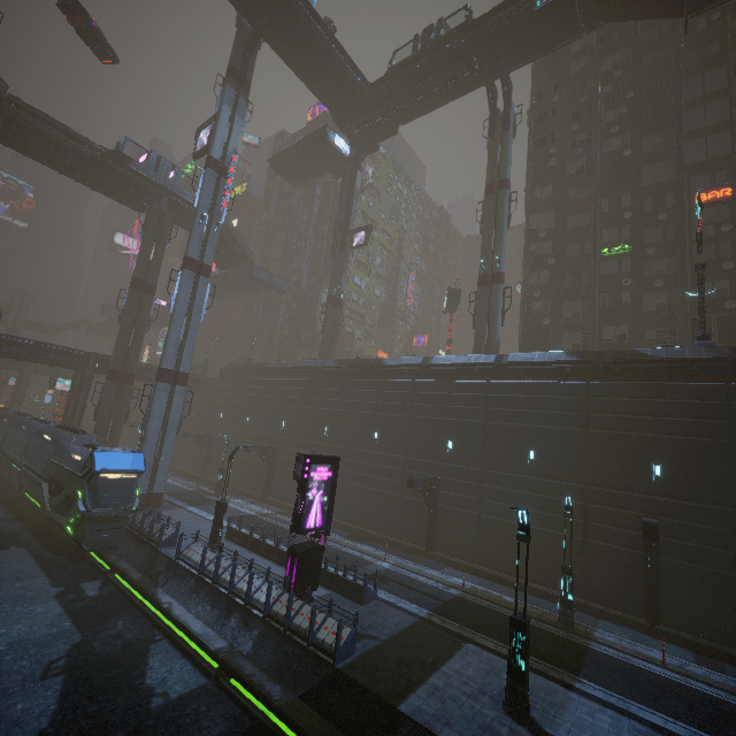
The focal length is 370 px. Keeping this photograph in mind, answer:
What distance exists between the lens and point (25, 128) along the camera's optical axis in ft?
103

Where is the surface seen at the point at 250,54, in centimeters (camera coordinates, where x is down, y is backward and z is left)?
(-2781, -3266, 1046)

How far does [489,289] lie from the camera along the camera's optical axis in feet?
106

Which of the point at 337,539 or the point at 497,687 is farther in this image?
the point at 337,539

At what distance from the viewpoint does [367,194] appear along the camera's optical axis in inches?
2584

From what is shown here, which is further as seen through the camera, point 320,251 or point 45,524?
point 320,251

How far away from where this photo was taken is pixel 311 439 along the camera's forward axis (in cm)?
3488

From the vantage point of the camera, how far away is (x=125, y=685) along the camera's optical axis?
11125 mm

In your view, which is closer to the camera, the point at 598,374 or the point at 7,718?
the point at 7,718

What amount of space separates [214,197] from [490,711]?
35928 mm

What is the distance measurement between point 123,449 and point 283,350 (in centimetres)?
3500

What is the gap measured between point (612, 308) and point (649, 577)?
20749 millimetres

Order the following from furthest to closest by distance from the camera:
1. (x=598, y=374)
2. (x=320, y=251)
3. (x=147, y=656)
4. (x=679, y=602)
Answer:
(x=320, y=251)
(x=598, y=374)
(x=679, y=602)
(x=147, y=656)

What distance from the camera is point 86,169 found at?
114 ft

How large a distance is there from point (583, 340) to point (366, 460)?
2200 centimetres

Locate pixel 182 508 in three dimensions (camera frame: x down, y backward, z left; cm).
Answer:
(1069, -2792, 1409)

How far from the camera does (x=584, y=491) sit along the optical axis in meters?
20.8

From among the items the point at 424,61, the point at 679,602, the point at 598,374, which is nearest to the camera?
the point at 679,602

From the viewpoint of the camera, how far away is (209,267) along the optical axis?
99.3 ft

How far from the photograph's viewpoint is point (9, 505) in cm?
2706

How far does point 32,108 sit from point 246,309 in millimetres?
36295

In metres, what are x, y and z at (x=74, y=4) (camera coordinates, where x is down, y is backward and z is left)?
(-27.34, -27.64, 22.07)

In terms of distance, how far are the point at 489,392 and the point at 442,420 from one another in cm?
393
